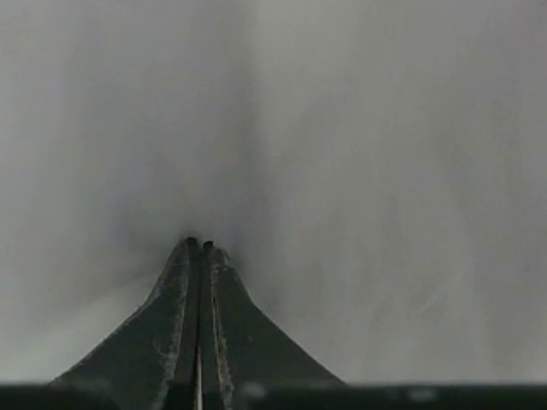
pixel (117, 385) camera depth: 8cm.
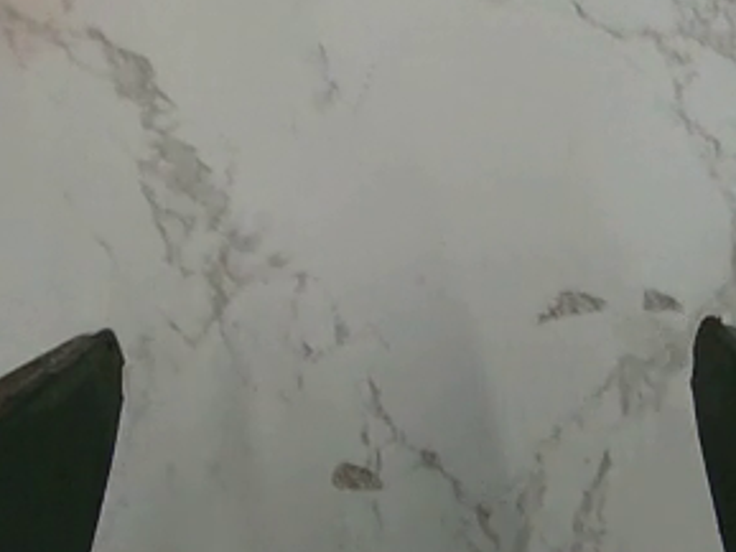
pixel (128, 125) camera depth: 25cm.
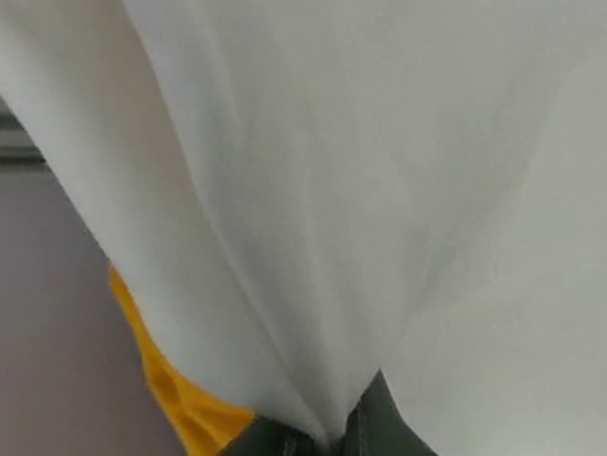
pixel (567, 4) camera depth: 20cm.
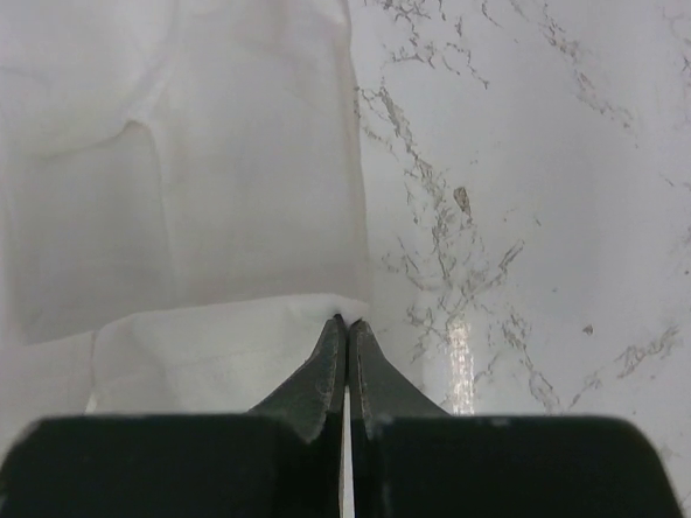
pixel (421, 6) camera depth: 24cm.
